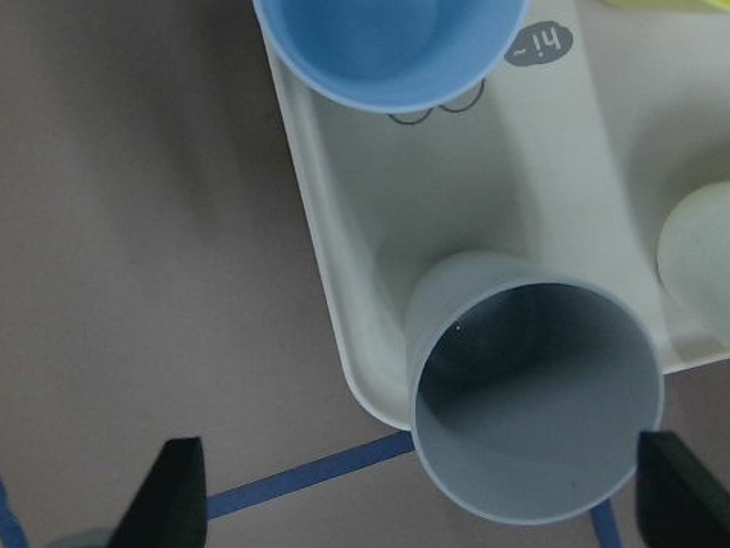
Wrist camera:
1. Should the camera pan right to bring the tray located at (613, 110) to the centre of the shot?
yes
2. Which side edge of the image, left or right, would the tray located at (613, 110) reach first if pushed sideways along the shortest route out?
right
